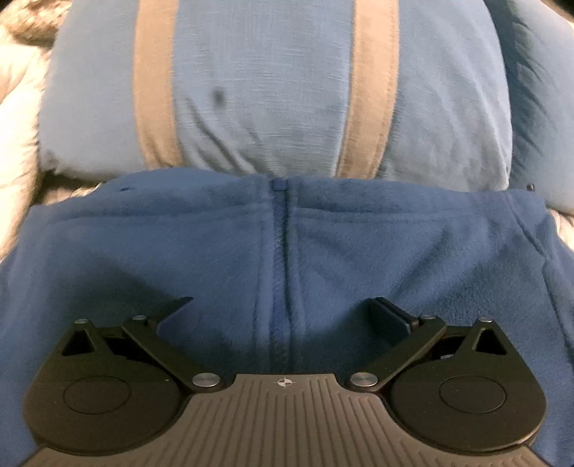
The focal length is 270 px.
How far into the scene is the dark blue fleece garment at 287,251, counting from the camera?
Measured from the camera, the dark blue fleece garment at 287,251 is 14.8 centimetres away.
The surface at 224,56 is it farther from camera than the surface at 213,170? True or false?
false
Pick the nearer of the surface at 123,240 and the surface at 101,375.
Comparing the surface at 123,240 with the surface at 101,375, the nearer to the camera is the surface at 101,375.
Quick one: depth of the surface at 333,18?
The depth at the surface at 333,18 is 16.5 centimetres.
